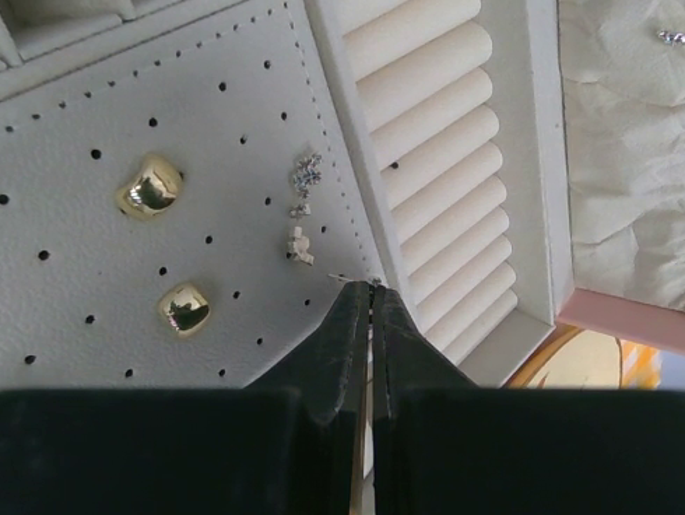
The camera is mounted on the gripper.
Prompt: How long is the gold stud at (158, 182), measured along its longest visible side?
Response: 1.2cm

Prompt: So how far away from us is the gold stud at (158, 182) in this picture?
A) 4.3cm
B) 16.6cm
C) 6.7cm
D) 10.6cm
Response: D

